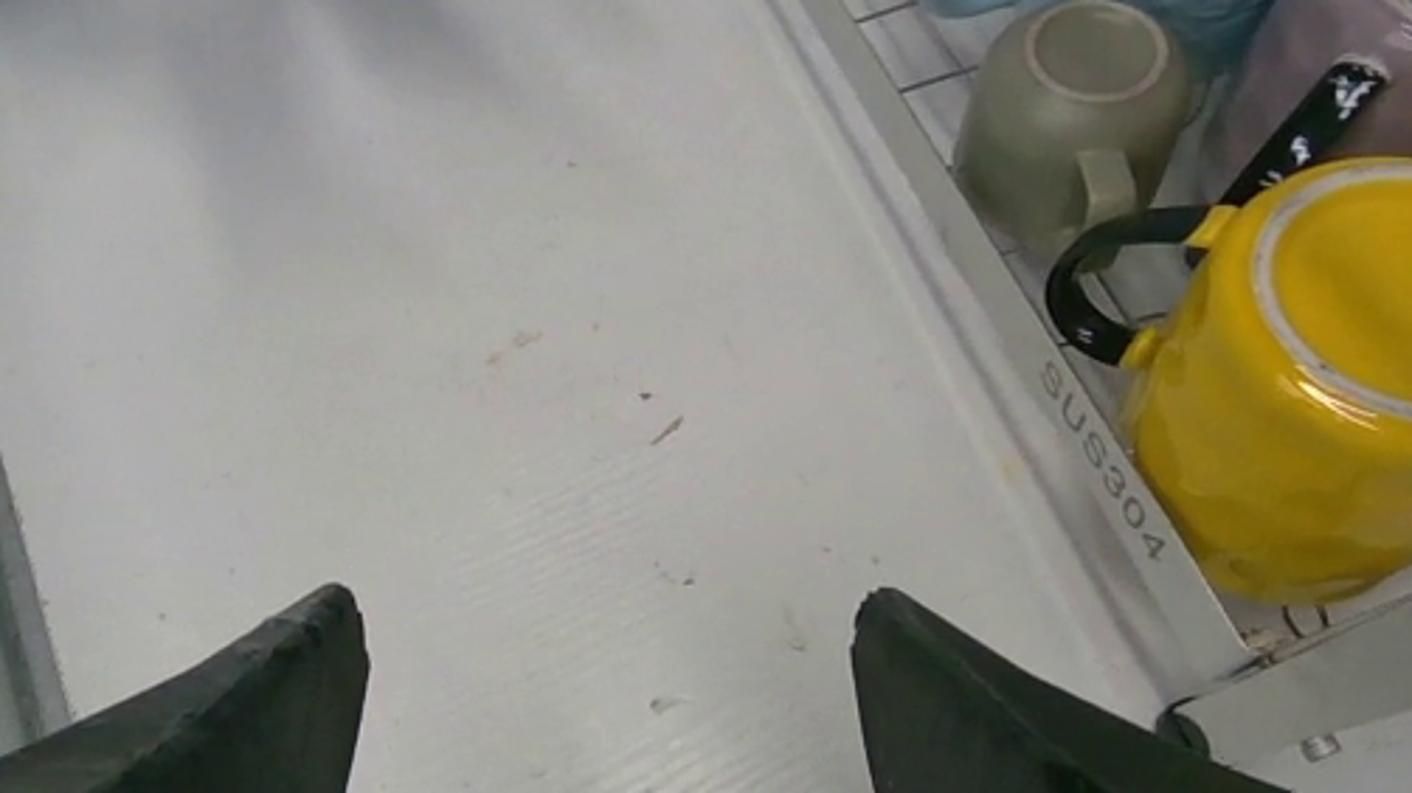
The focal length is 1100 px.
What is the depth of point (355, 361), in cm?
42.1
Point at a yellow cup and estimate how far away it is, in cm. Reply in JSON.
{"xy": [1320, 420], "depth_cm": 23.0}
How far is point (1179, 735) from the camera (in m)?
0.327
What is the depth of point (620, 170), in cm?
44.0
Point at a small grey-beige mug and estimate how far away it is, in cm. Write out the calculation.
Location: (1087, 91)
Edge pixels: (978, 82), (1165, 166)
Span in pixels = sqrt((1165 - 978)^2 + (166 - 82)^2) = 205 px
True span ≈ 6.0 cm
Distance from the camera = focal length * true span / span in pixels = 1100 * 6.0 / 205 = 32.2 cm
